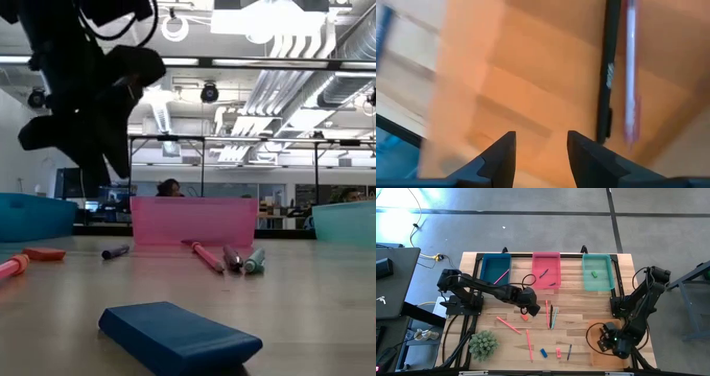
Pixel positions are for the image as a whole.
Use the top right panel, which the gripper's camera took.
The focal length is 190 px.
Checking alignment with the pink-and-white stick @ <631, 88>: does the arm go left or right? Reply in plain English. Relative to my fingers, the pink-and-white stick @ <631, 88> is on my right.
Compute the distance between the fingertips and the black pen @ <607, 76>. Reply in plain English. The Euclidean distance from the gripper fingertips to the black pen @ <607, 76> is 8.4 centimetres.
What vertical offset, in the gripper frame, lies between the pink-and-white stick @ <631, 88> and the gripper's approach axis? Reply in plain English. To line the gripper up with the pink-and-white stick @ <631, 88> in its own frame, it must move 1.5 centimetres up.
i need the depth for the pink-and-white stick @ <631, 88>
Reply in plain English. From the viewpoint of this photo, the pink-and-white stick @ <631, 88> is 15.7 centimetres away.
